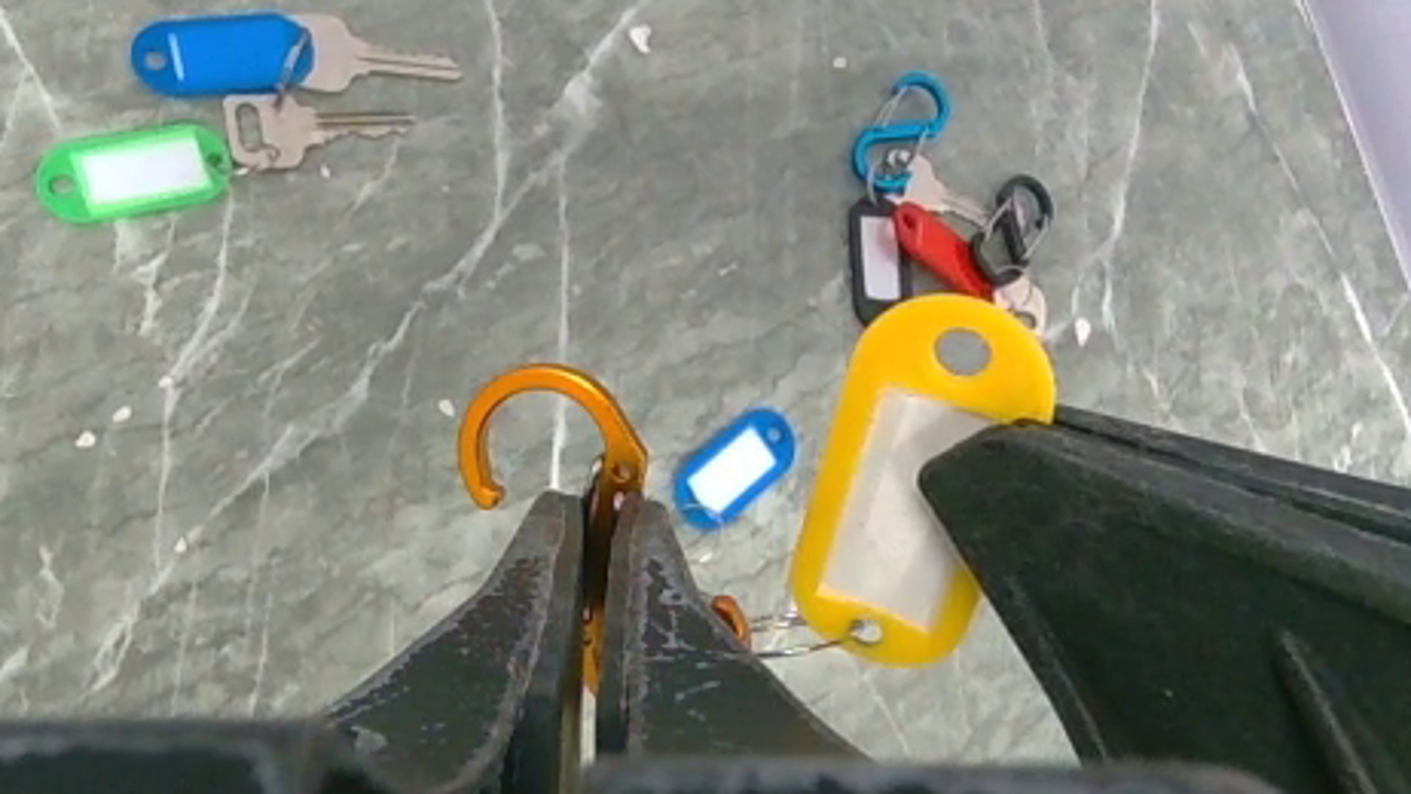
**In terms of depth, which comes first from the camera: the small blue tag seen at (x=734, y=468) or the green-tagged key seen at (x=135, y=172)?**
The green-tagged key

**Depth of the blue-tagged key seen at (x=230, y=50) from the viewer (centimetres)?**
Approximately 32.9 centimetres

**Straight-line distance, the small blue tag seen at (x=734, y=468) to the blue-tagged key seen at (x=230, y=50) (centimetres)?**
Approximately 18.8 centimetres

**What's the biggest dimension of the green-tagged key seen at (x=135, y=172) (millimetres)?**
Approximately 49 millimetres

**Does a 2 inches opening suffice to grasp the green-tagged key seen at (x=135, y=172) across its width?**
Yep

